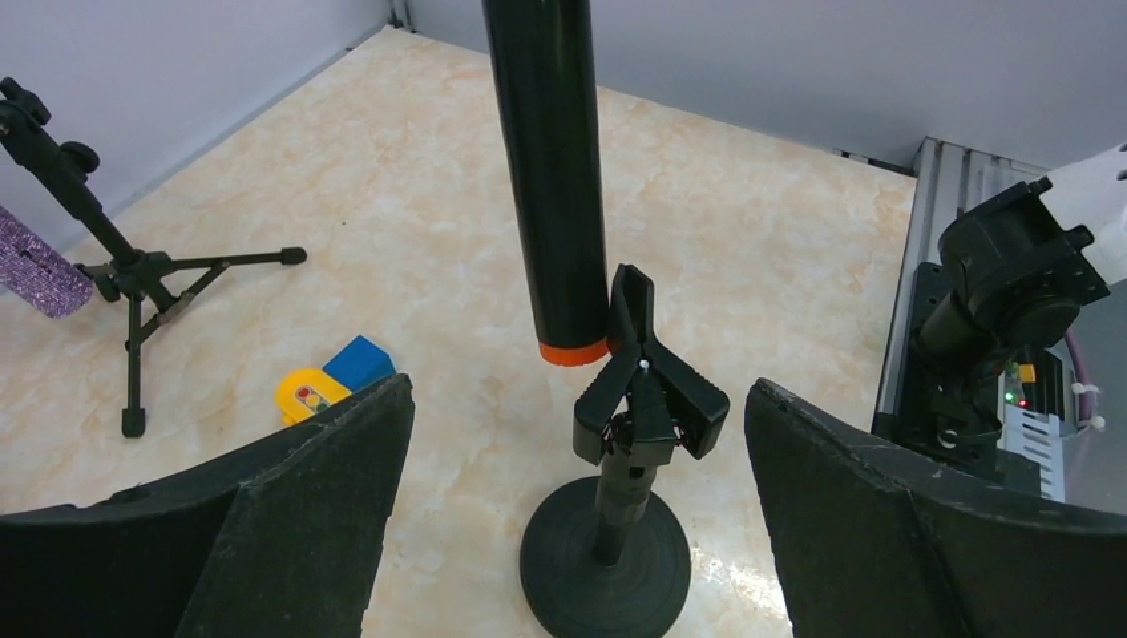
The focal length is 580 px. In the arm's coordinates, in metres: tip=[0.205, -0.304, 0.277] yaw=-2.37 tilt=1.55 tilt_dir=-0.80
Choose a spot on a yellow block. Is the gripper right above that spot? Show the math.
Yellow block: at (311, 391)
Where the gripper would land: (575, 616)
Offset right in the image: about -0.188 m
Offset up in the image: about 0.138 m
Image right, in the arm's axes = (cos(yaw), sin(yaw)) = (cos(-2.37), sin(-2.37)) = (-0.717, -0.697)
Image up, in the arm's axes = (-sin(yaw), cos(yaw)) = (0.697, -0.717)
Move = offset right * image right + offset up * image up = -0.188 * (-0.717, -0.697) + 0.138 * (0.697, -0.717) = (0.231, 0.032) m
New position = tip + move = (0.205, -0.304) + (0.231, 0.032) = (0.436, -0.272) m
Length of the move = sqrt(0.231^2 + 0.032^2) = 0.233 m
Lined up (within 0.02 m)? 0.233 >= 0.02, so no
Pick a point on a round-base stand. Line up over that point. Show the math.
Round-base stand: at (593, 598)
Where the gripper would land: (575, 616)
Offset right in the image: about 0.011 m
Offset up in the image: about 0.009 m
Image right, in the arm's axes = (cos(yaw), sin(yaw)) = (cos(-2.37), sin(-2.37)) = (-0.717, -0.697)
Image up, in the arm's axes = (-sin(yaw), cos(yaw)) = (0.697, -0.717)
Move = offset right * image right + offset up * image up = 0.011 * (-0.717, -0.697) + 0.009 * (0.697, -0.717) = (-0.002, -0.014) m
New position = tip + move = (0.205, -0.304) + (-0.002, -0.014) = (0.203, -0.318) m
Length of the move = sqrt((-0.002)^2 + (-0.014)^2) = 0.014 m
Lined up already (within 0.02 m)? 0.014 < 0.02, so yes
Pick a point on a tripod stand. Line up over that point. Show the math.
Tripod stand: at (60, 165)
Where the gripper would land: (575, 616)
Offset right in the image: about -0.325 m
Offset up in the image: about 0.221 m
Image right, in the arm's axes = (cos(yaw), sin(yaw)) = (cos(-2.37), sin(-2.37)) = (-0.717, -0.697)
Image up, in the arm's axes = (-sin(yaw), cos(yaw)) = (0.697, -0.717)
Move = offset right * image right + offset up * image up = -0.325 * (-0.717, -0.697) + 0.221 * (0.697, -0.717) = (0.387, 0.068) m
New position = tip + move = (0.205, -0.304) + (0.387, 0.068) = (0.592, -0.236) m
Length of the move = sqrt(0.387^2 + 0.068^2) = 0.393 m
Lined up already (within 0.02 m)? 0.393 >= 0.02, so no
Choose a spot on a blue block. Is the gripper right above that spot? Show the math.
Blue block: at (362, 364)
Where the gripper would land: (575, 616)
Offset right in the image: about -0.156 m
Offset up in the image: about 0.160 m
Image right, in the arm's axes = (cos(yaw), sin(yaw)) = (cos(-2.37), sin(-2.37)) = (-0.717, -0.697)
Image up, in the arm's axes = (-sin(yaw), cos(yaw)) = (0.697, -0.717)
Move = offset right * image right + offset up * image up = -0.156 * (-0.717, -0.697) + 0.160 * (0.697, -0.717) = (0.223, -0.006) m
New position = tip + move = (0.205, -0.304) + (0.223, -0.006) = (0.428, -0.310) m
Length of the move = sqrt(0.223^2 + (-0.006)^2) = 0.223 m
Lined up (within 0.02 m)? 0.223 >= 0.02, so no
